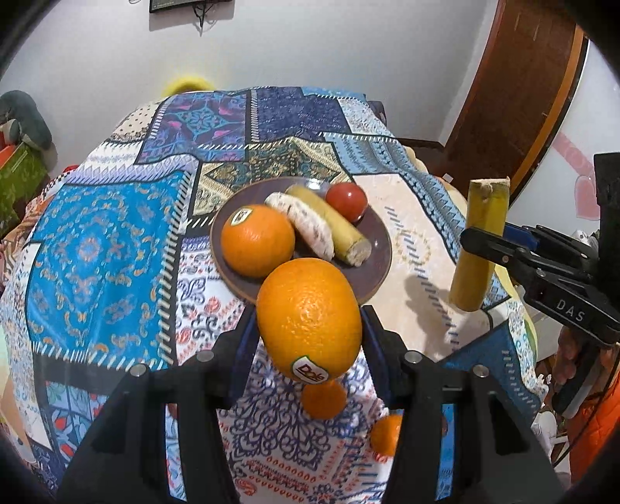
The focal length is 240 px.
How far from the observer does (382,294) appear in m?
0.234

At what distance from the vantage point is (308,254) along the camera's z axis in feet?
0.810

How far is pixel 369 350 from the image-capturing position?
0.088 m

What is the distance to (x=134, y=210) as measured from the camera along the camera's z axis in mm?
239

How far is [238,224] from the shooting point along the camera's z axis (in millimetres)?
187

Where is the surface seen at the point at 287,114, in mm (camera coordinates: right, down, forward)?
(-48, -284, 440)

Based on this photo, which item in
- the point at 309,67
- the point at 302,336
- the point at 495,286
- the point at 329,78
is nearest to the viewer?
the point at 302,336

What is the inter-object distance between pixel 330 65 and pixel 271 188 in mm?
1246

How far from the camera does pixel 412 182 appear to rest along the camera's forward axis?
14.55 inches

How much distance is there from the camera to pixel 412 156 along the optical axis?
469mm

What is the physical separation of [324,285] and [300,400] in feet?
0.407

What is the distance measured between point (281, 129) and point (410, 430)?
18.22 inches

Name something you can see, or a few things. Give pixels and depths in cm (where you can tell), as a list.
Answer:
- Dole sticker (310, 370): 8.6 cm
- pale speckled fruit (306, 227): 21.2 cm
- patterned cloth (97, 252)
- door (515, 97)
- brown plate (378, 268): 23.5 cm
- red tomato (346, 201): 25.8 cm

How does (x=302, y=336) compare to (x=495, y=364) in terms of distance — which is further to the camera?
(x=495, y=364)

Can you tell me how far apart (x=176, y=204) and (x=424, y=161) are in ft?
6.424

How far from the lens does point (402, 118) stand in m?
1.550

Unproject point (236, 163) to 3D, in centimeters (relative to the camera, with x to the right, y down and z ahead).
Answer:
(-11.5, -13.4, 34.0)

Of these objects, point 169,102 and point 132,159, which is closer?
point 132,159
